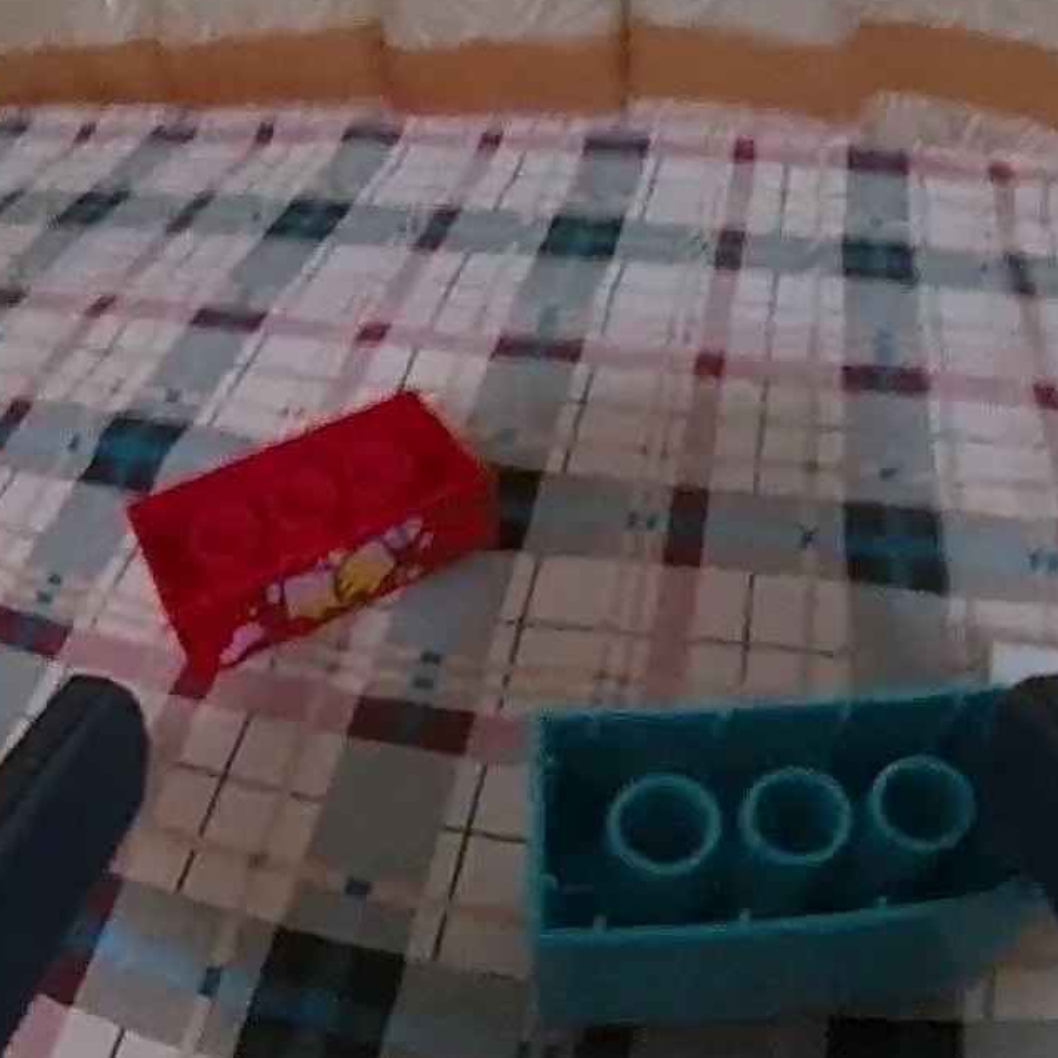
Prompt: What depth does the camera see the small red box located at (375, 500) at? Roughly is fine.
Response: Looks like 18 centimetres.

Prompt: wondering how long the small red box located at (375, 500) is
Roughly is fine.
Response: It's about 6 centimetres long.

